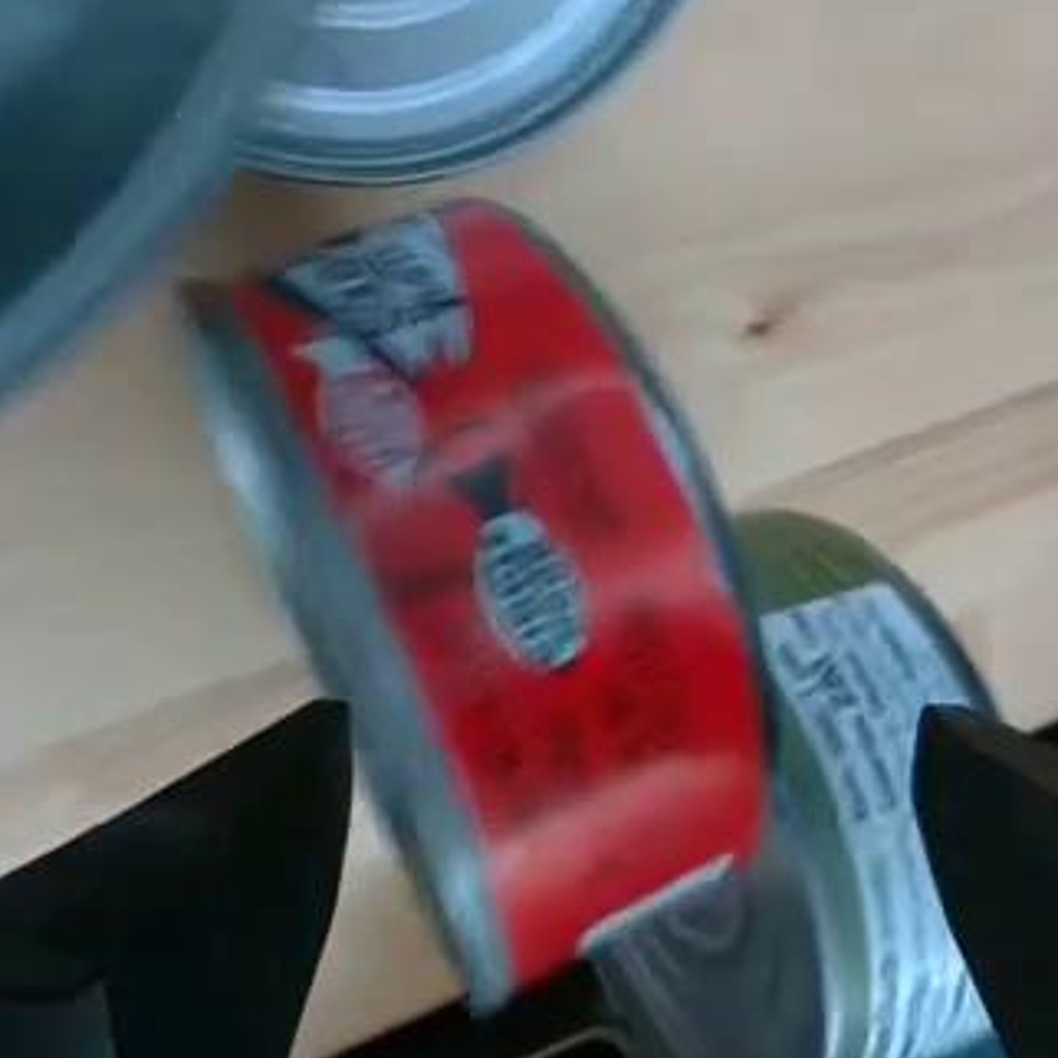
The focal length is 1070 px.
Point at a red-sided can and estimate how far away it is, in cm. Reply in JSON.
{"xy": [448, 432], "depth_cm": 9.6}
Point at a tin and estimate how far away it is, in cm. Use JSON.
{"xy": [793, 990], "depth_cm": 13.7}
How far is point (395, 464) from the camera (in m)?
0.095
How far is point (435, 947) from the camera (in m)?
0.210
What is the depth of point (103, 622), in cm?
15.4
